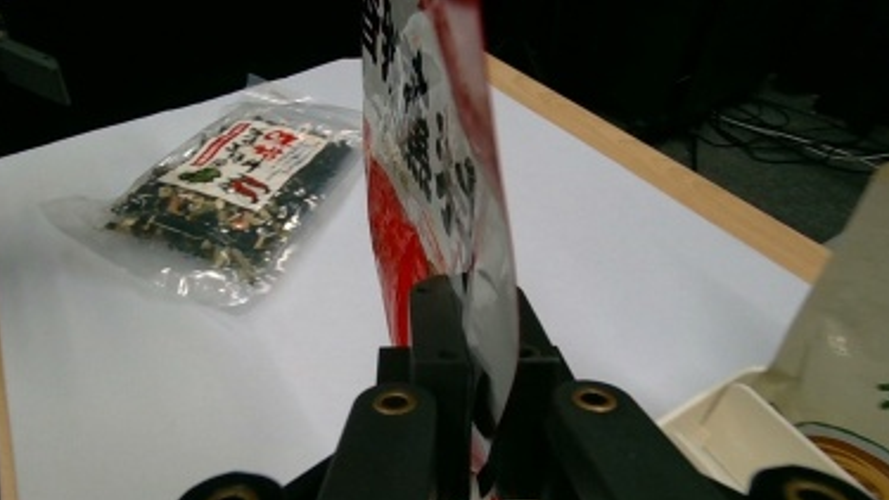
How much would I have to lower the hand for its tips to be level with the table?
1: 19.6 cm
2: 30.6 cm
1: 19.6 cm
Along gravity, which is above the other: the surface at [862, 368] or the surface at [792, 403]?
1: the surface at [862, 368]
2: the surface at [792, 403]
1: the surface at [862, 368]
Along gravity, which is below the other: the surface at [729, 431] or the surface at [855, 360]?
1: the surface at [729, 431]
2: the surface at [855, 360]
1: the surface at [729, 431]
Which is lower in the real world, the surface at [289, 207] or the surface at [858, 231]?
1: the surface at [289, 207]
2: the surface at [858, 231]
1: the surface at [289, 207]
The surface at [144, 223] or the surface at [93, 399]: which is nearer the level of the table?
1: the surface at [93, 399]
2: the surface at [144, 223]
1: the surface at [93, 399]
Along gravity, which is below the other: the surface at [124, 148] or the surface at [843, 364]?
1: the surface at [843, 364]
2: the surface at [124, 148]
2: the surface at [124, 148]
